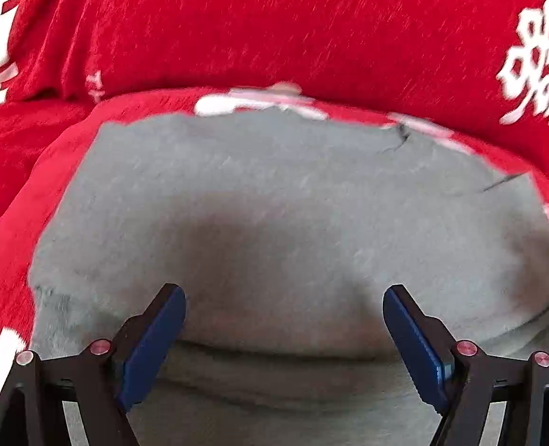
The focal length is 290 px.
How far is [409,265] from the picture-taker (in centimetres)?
16.7

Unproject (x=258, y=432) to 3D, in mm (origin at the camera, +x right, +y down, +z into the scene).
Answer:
(-8, 91, 102)

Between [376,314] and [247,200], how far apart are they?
104mm

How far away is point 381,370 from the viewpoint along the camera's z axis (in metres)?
0.12

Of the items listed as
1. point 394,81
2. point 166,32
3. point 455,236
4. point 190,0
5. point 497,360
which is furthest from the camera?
point 394,81

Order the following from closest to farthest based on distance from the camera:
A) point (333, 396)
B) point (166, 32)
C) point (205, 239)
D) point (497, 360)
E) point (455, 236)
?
1. point (497, 360)
2. point (333, 396)
3. point (205, 239)
4. point (455, 236)
5. point (166, 32)

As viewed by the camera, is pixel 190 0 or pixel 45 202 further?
pixel 190 0

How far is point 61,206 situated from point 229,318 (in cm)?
13.2

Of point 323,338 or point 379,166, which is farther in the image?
point 379,166

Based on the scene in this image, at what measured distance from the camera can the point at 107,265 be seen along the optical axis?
0.14 metres

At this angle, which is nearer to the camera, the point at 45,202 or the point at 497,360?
the point at 497,360

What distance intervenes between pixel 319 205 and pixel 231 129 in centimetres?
10.6

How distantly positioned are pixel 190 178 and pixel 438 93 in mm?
290

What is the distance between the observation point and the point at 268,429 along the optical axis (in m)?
0.10

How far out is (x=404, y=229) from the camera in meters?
0.19

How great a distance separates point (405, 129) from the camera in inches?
10.80

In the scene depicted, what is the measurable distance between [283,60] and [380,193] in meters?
0.17

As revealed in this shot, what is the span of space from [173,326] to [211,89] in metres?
0.28

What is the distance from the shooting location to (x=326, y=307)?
0.14 metres

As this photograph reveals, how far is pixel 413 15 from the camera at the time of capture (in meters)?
0.21

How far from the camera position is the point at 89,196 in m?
0.17

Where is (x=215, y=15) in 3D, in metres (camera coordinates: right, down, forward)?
(-0.059, -0.200, 0.228)

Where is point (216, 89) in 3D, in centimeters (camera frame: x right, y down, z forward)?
(-6.8, -15.3, 30.7)
